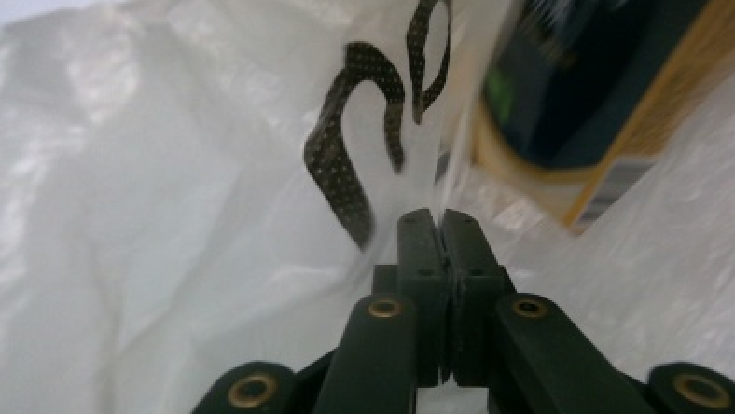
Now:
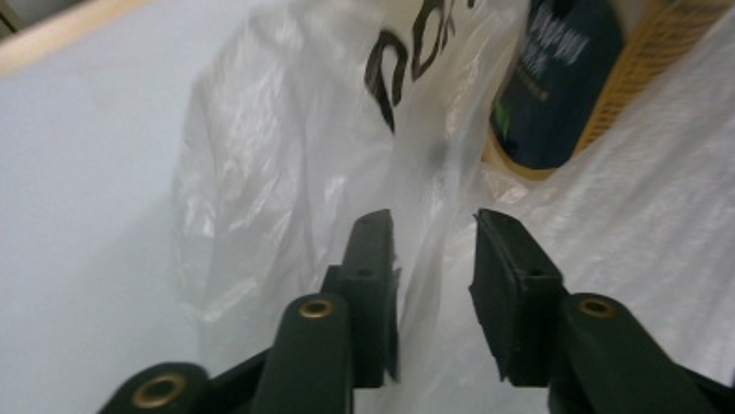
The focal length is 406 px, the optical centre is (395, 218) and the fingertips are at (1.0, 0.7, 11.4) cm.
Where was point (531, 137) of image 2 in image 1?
[546, 120]
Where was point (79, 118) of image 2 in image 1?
out of view
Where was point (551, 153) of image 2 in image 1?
[574, 145]
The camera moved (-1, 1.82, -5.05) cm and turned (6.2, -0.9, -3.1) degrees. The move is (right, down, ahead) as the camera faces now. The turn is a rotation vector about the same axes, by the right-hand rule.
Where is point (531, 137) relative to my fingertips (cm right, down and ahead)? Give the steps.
Match in image 1: (546, 120)
Lens distortion: small
Corrected for the turn = (546, 120) rotated by (-6.2, 0.9, 3.1) degrees = (554, 173)
Disparity in y = 173 - 137 = 36 px
Pixels from centre = 173 - 218 = -45 px
Depth = (focal length * move down - pixels from centre * move ahead) / disparity = (406 * 1.82 - (-45) * (-5.05)) / 36 = (738.92 - 227.25) / 36 = 511.67 / 36 = 14.2 cm
Right of the camera = (x - centre x) * depth / focal length = (531 - 395) * 14.2 / 406 = 4.8 cm
Down from the camera = (y - centre y) * depth / focal length = (137 - 218) * 14.2 / 406 = -2.8 cm
From the fingertips = (right, down, depth) - fingertips = (4.8, -2.8, 14.2) - (1.0, 0.7, 11.4) = (3.8, -3.5, 2.8) cm
Would closing now pinch that exact spot? no
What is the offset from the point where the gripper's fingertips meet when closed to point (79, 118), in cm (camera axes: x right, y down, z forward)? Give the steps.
Match in image 1: out of view, so can't triangulate
Depth by eye ~ 21.1 cm
Right of the camera ~ -16.6 cm
Down from the camera ~ -5.3 cm
From the fingertips = (right, down, depth) - fingertips = (-16.6, -5.3, 21.1) - (1.0, 0.7, 11.4) = (-17.6, -6.0, 9.7) cm
Would closing now pinch that exact spot? no
